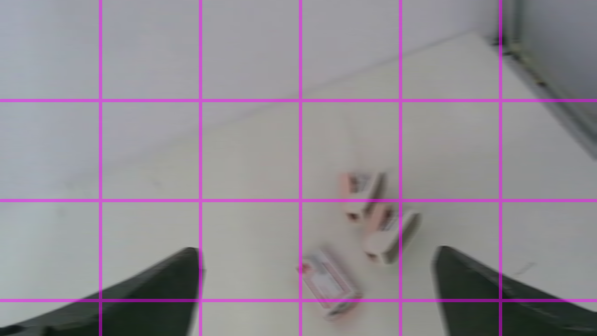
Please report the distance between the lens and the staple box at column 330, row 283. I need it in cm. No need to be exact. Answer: 38 cm
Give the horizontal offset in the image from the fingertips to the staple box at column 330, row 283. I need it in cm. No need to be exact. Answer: right 1 cm
